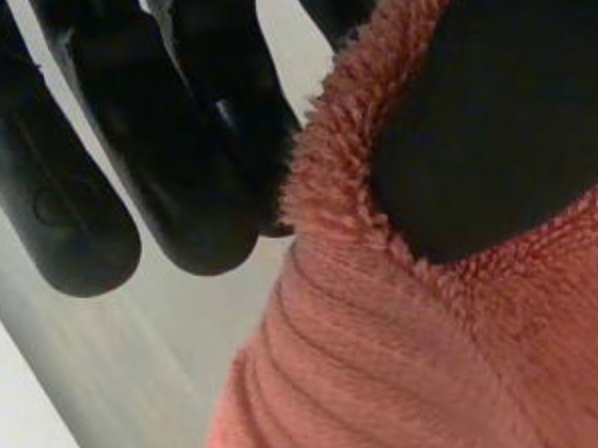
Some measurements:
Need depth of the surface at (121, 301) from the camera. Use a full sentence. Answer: The camera's distance to the surface at (121, 301) comes out to 0.655m.
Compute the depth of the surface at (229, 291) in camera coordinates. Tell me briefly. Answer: The surface at (229, 291) is at a depth of 0.628m.
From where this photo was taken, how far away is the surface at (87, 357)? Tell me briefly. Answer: The surface at (87, 357) sits 0.652m from the camera.
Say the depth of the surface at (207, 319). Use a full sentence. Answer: The picture puts the surface at (207, 319) at a depth of 0.628m.
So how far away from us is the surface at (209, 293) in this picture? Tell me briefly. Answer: The surface at (209, 293) sits 0.632m from the camera.
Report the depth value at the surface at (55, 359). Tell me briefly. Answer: The scene depth at the surface at (55, 359) is 0.663m.
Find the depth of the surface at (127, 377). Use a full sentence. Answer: The z-distance from the camera to the surface at (127, 377) is 0.637m.
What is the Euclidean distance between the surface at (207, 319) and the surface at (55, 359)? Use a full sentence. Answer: distance from the surface at (207, 319) to the surface at (55, 359) is roughly 0.145m
